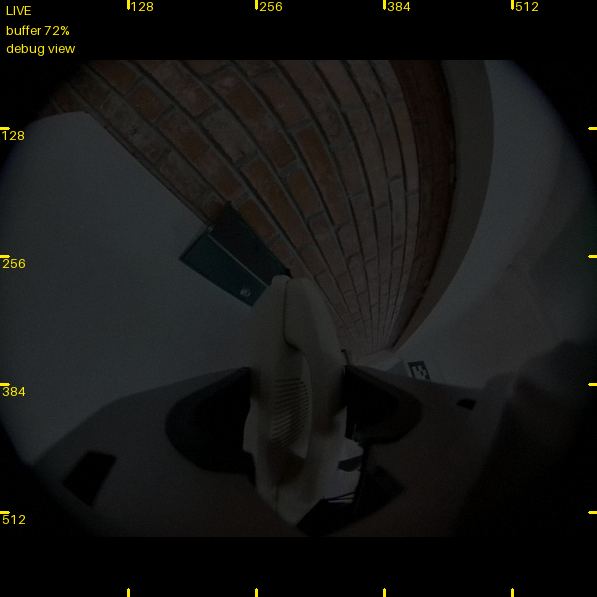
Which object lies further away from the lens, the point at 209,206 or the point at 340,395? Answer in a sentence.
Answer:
Of the point at 209,206 and the point at 340,395, the one with the larger depth is the point at 209,206.
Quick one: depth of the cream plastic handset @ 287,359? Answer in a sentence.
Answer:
The range from the camera to the cream plastic handset @ 287,359 is 81 mm.
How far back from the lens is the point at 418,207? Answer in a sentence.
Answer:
The estimated depth of the point at 418,207 from the camera is 316 mm.
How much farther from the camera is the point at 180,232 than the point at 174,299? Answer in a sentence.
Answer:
Depth-wise, the point at 180,232 exceeds the point at 174,299 by 35 mm.
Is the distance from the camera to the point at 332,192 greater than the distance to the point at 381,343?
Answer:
no
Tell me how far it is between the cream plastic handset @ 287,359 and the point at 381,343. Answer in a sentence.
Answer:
Measured in 3D, the distance from the cream plastic handset @ 287,359 to the point at 381,343 is 2021 mm.
